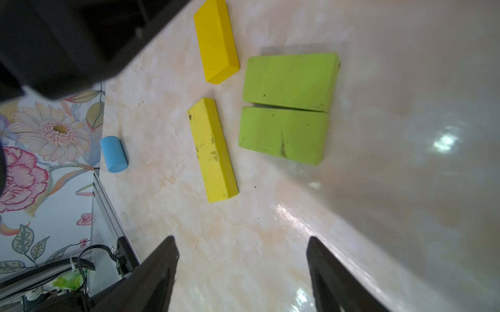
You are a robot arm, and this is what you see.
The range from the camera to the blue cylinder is 30.2 centimetres.
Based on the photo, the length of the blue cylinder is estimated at 6.3 centimetres.
